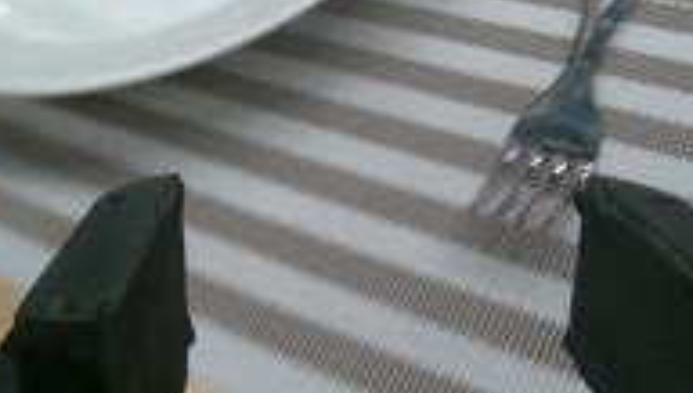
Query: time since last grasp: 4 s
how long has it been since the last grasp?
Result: it's been 4 seconds since the last grasp.
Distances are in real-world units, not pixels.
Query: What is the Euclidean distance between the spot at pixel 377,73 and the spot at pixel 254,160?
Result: Approximately 4.7 cm.
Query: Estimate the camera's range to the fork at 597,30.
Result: That's 23.8 cm.
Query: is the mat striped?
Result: yes, it is
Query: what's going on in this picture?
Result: a gripper's two dark fingers are over a striped placemat with a metal fork and part of a white plate on it.
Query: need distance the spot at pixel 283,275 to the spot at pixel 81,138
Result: My estimate is 9.1 cm.
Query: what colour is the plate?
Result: white
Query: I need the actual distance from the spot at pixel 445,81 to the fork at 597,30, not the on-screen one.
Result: Approximately 4.8 cm.
